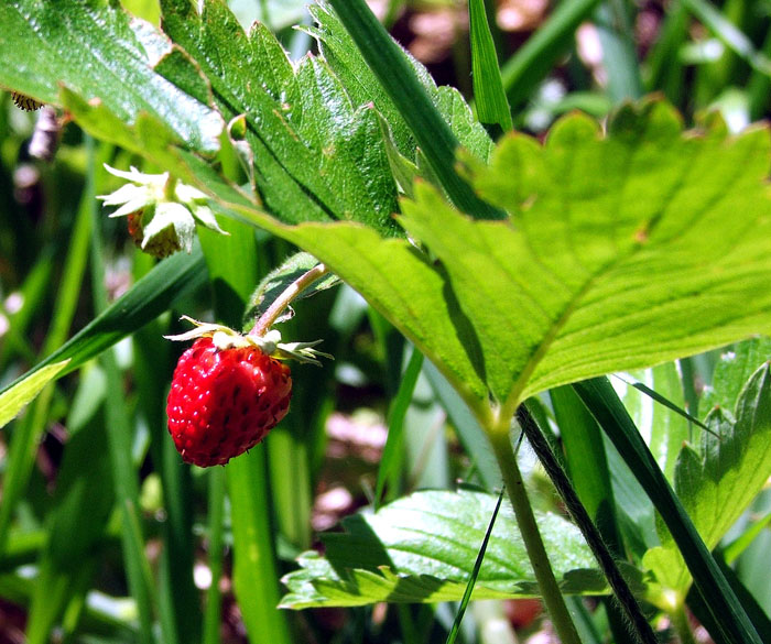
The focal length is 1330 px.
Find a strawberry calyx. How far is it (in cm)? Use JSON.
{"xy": [252, 339], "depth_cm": 13.9}
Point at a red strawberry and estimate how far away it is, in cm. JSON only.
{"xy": [225, 401], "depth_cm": 14.0}
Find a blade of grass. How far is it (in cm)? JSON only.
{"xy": [397, 425], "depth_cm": 17.0}
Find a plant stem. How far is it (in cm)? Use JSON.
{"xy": [286, 299], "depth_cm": 13.3}
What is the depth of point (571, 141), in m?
0.101
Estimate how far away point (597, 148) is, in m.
0.101
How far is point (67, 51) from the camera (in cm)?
12.0
